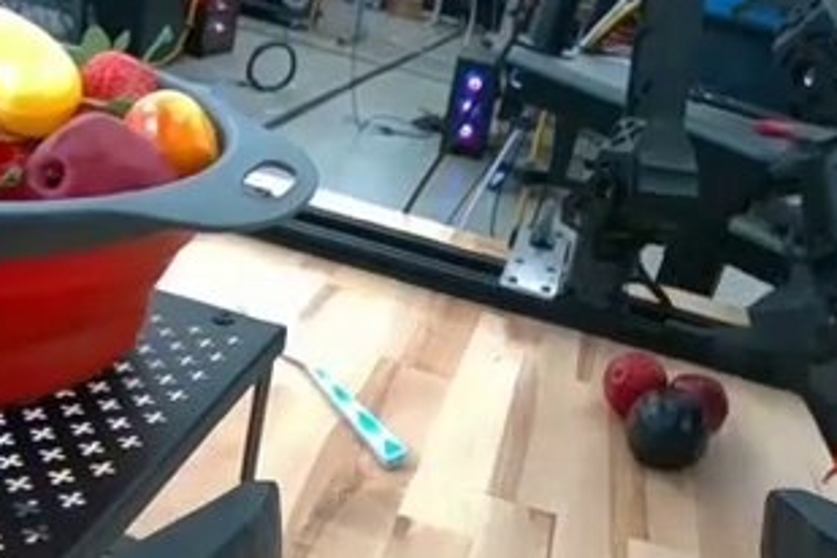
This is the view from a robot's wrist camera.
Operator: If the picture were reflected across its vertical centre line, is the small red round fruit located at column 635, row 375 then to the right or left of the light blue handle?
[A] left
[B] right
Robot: [A] left
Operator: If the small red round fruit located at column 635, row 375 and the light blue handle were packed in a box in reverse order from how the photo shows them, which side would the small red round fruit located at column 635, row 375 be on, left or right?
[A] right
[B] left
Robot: [B] left
